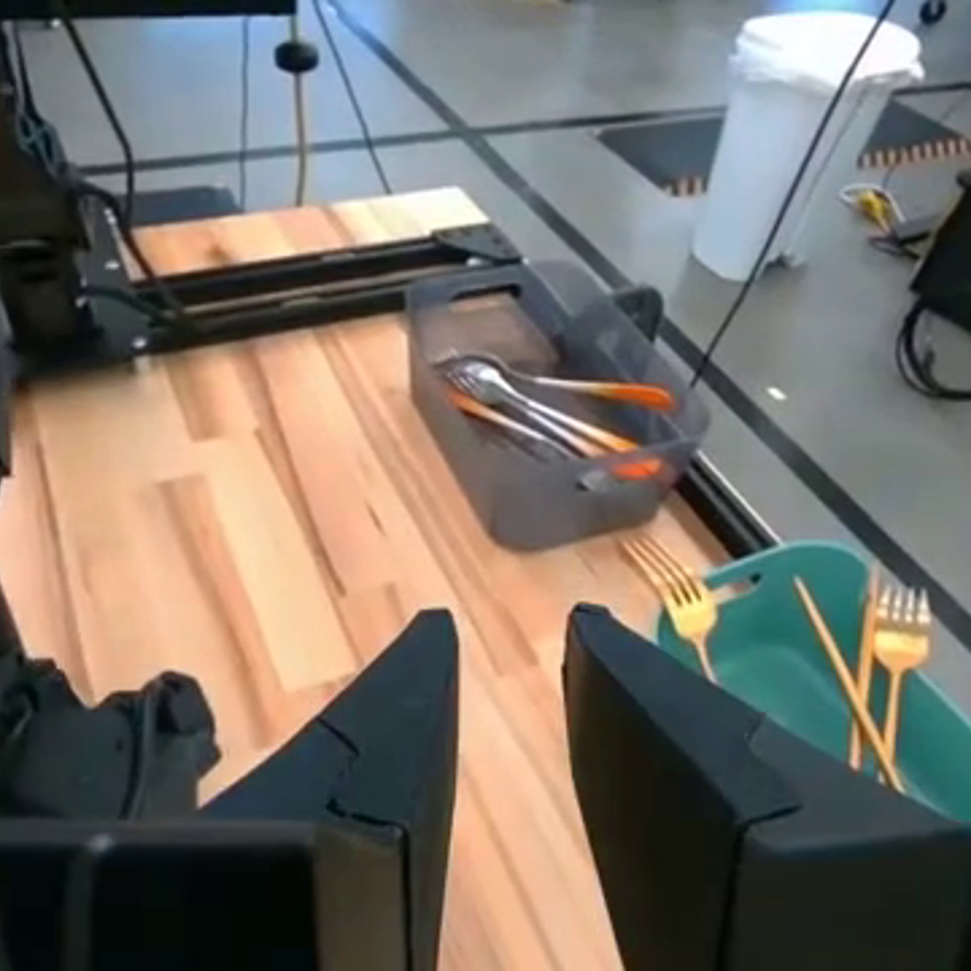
Ignoring sideways offset, the gold fork at (686, 594) is ahead of the fingertips along the tool axis by 28.8 centimeters.
Compared with the jaws, the gold fork at (686, 594) is off to the right.
